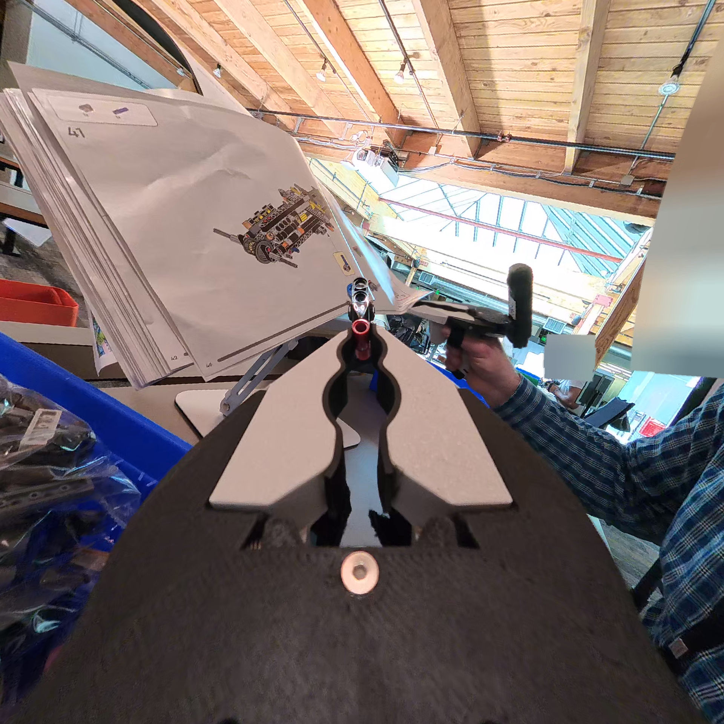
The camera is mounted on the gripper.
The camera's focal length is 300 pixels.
Estimate how far from the lens the surface at <257, 414> is. Answer in millimeters. -> 85 mm
Estimate how far from the lens the surface at <32, 153> is. Answer in millimeters. -> 180 mm
Estimate how far from the lens the surface at <624, 66> is. Answer in millimeters. -> 2533 mm
Estimate how far from the lens the surface at <437, 398> is. Answer in millimeters. -> 91 mm
Estimate how far from the lens the surface at <656, 591> is. Answer in millimeters. -> 687 mm
Estimate how far from the lens the surface at <706, 553> is. Answer in millimeters. -> 263 mm
How far does the surface at <166, 160> lie from the point of view of this shot? Answer in millimeters. -> 210 mm
Work out how far the surface at <32, 153> is from the surface at <656, 591>. Answer in millimeters. -> 1188 mm
